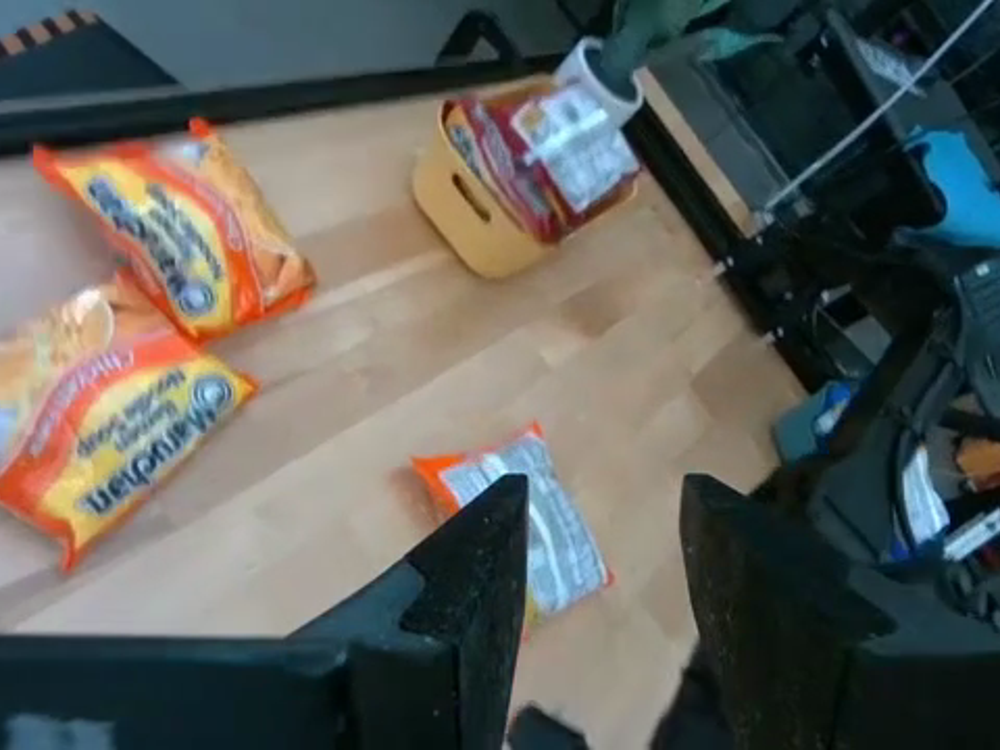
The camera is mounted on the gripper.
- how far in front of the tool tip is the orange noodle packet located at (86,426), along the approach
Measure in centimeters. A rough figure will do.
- 21 centimeters from the fingertips.
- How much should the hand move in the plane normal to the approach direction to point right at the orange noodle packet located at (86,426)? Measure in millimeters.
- It's 235 millimeters left and 78 millimeters down in the gripper's frame.
